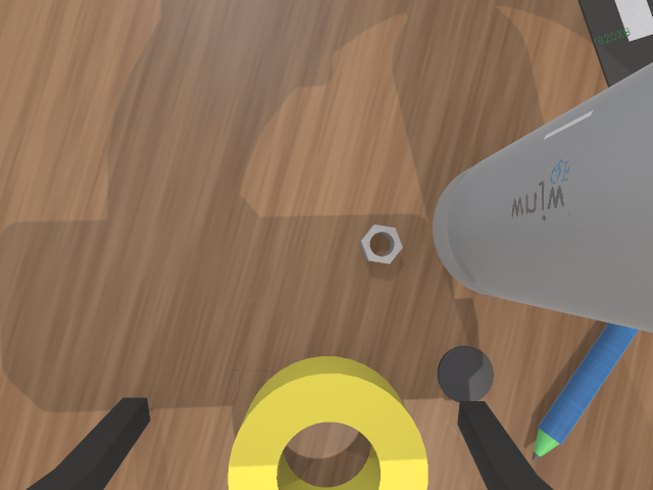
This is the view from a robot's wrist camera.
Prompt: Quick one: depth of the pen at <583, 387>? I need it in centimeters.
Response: That's 12.3 centimeters.

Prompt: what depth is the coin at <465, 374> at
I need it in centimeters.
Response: It's roughly 12.7 centimeters from the lens.

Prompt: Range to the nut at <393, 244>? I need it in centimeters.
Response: Looks like 12.5 centimeters.

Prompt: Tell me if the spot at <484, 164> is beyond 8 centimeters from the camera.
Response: Yes

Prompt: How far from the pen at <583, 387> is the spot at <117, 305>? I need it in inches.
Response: That's roughly 6.6 inches.

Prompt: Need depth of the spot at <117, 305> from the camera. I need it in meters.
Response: That's 0.126 meters.

